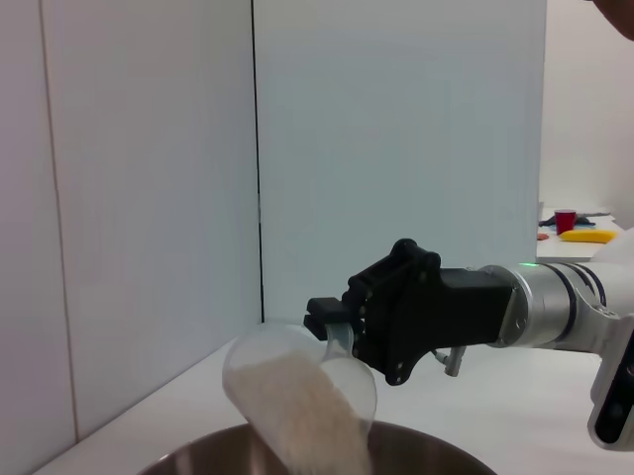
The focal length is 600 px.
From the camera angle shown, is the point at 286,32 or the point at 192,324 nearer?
the point at 192,324

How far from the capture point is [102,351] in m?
0.613

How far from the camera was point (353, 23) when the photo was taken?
2.719 feet

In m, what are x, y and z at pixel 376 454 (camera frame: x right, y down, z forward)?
(0.042, 0.135, 0.382)

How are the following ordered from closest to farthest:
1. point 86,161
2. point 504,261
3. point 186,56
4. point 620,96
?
1. point 86,161
2. point 186,56
3. point 504,261
4. point 620,96

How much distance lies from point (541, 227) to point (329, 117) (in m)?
1.462

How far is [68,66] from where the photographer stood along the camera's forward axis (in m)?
0.550

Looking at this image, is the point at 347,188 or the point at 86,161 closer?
the point at 86,161

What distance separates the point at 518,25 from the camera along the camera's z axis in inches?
30.01

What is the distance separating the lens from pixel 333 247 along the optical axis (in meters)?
0.898

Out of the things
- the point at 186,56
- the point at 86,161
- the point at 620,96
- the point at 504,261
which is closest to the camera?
the point at 86,161

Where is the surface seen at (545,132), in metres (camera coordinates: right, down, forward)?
(0.921, -0.424, 2.385)

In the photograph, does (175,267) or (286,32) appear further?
(286,32)

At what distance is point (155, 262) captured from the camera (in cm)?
68.6

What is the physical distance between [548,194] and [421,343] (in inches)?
87.34

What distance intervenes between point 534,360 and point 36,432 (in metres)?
0.570

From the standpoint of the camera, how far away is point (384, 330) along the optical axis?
393mm

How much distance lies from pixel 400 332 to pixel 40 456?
36.3 cm

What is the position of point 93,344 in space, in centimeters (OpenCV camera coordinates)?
(-21.4, 10.4, 60.0)

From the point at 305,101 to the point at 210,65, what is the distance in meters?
0.156

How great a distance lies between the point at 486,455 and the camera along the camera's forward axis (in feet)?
1.777

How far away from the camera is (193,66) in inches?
29.04

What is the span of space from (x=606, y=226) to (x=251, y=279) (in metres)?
1.568
